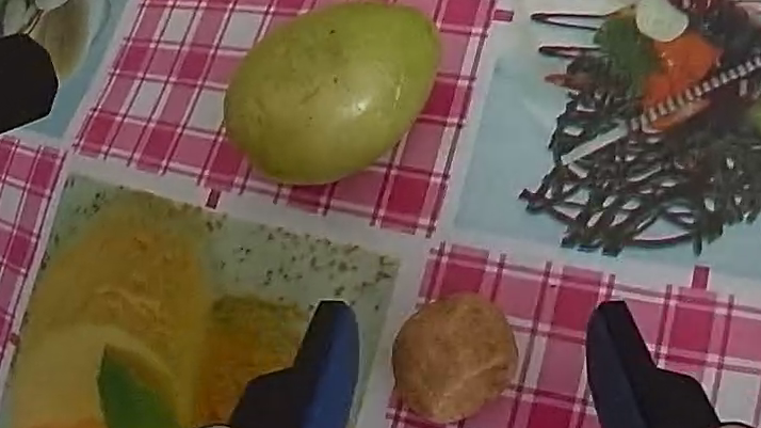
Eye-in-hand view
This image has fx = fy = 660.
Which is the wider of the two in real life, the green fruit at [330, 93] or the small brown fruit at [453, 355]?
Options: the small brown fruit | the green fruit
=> the green fruit
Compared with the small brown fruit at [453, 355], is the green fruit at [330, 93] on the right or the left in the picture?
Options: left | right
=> left
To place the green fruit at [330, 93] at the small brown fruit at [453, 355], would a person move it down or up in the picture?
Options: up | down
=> down
